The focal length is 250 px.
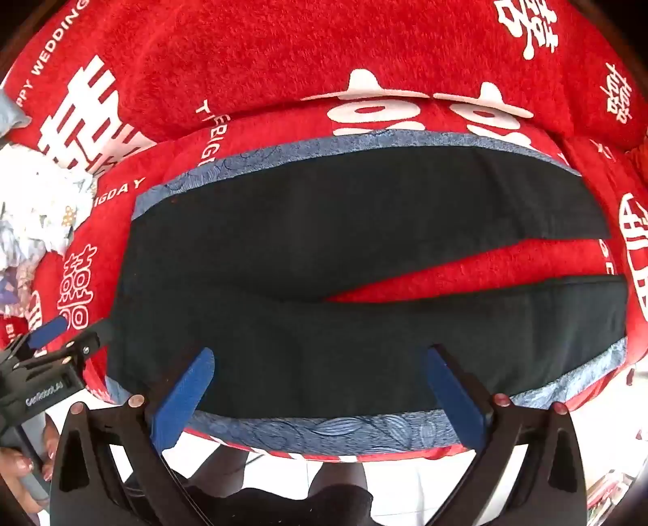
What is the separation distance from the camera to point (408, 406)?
0.190m

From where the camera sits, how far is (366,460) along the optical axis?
0.228 metres

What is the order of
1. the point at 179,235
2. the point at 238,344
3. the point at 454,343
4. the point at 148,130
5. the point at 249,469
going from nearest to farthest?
the point at 454,343 → the point at 238,344 → the point at 179,235 → the point at 148,130 → the point at 249,469

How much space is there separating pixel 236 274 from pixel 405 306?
16.3cm

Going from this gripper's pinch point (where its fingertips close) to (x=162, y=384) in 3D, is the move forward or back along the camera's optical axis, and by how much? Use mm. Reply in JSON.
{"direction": "back", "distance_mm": 57}

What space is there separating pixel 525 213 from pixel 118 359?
1.810 ft

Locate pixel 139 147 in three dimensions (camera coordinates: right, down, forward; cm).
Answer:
(-40.7, -29.0, 40.2)

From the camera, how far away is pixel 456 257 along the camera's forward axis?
0.687 feet

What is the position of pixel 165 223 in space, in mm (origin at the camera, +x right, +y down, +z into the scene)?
(-212, -71, 294)

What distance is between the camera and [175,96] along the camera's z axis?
0.290 m

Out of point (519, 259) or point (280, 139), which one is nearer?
point (519, 259)

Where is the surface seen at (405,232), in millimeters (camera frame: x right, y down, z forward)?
(83, -41, 224)

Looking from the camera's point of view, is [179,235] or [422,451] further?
[179,235]

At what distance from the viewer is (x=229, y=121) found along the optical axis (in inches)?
14.13

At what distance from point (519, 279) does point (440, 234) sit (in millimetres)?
104

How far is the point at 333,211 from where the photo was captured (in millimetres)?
244

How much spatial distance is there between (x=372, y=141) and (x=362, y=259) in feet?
0.500

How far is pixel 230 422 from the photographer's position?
0.211m

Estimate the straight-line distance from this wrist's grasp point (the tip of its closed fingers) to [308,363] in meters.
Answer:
0.078

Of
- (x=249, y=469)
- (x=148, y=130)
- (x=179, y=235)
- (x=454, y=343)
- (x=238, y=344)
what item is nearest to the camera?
(x=454, y=343)

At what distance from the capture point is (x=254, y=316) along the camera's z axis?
0.212 meters

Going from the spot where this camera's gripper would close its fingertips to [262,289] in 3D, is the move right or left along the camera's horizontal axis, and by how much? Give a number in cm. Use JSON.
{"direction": "left", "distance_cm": 5.4}

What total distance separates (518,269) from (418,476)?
0.766m

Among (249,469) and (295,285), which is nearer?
(295,285)

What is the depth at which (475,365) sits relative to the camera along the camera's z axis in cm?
17.5

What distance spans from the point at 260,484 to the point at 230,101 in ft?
3.345

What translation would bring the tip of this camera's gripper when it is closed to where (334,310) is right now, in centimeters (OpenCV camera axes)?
(1.2, -0.9, 6.5)
